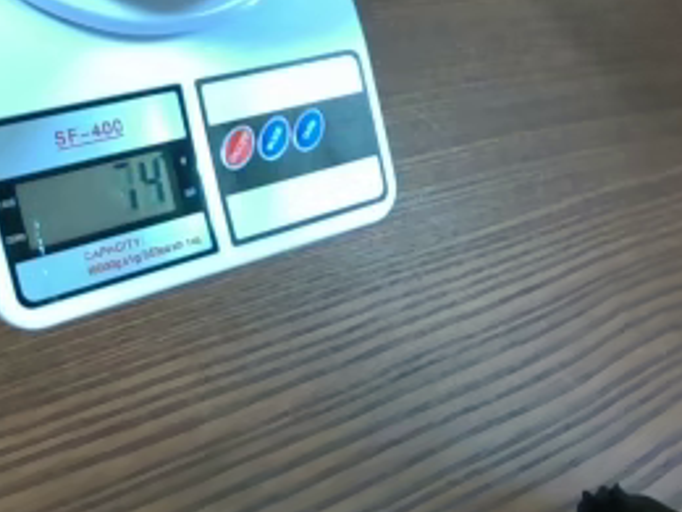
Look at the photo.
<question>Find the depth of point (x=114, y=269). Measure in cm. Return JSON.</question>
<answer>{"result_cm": 25.3}</answer>
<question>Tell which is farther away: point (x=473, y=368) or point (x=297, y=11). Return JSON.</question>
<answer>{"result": "point (x=473, y=368)"}</answer>
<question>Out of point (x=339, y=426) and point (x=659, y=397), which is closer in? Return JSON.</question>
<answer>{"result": "point (x=339, y=426)"}</answer>
